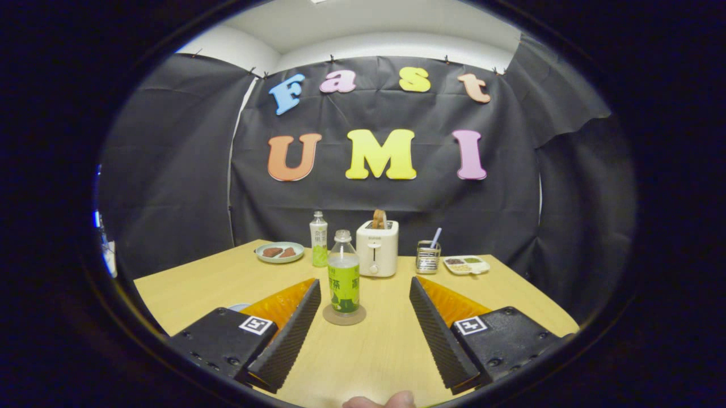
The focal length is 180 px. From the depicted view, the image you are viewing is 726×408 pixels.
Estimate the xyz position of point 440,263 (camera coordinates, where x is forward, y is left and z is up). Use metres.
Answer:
(0.614, -0.269, -0.240)

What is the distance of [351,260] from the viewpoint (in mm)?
311

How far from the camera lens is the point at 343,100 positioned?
0.825m

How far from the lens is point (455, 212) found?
0.764m

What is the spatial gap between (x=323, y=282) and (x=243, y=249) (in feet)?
1.445

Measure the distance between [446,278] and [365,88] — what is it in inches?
43.25

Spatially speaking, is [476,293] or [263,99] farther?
[263,99]

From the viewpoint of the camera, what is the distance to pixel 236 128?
0.879 meters

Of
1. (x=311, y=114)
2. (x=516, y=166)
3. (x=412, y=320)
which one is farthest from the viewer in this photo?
(x=311, y=114)

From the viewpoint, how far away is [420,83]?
0.759m

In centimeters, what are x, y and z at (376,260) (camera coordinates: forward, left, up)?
(51.2, -2.5, -17.6)

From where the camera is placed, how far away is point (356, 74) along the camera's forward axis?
0.811 meters

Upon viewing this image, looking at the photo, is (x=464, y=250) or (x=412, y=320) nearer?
(x=412, y=320)

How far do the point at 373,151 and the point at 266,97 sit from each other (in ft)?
3.095

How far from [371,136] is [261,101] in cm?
89.3

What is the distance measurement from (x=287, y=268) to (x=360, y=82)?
1.119 m

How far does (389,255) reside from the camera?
517mm

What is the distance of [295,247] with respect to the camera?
70.4 cm

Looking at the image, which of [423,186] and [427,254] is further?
[423,186]

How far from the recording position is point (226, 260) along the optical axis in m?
0.485

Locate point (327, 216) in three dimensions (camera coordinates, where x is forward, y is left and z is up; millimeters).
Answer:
(842, 190, -48)

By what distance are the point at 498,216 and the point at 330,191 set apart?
32.29 inches

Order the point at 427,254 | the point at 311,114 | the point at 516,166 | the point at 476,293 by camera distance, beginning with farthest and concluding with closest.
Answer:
1. the point at 311,114
2. the point at 516,166
3. the point at 427,254
4. the point at 476,293
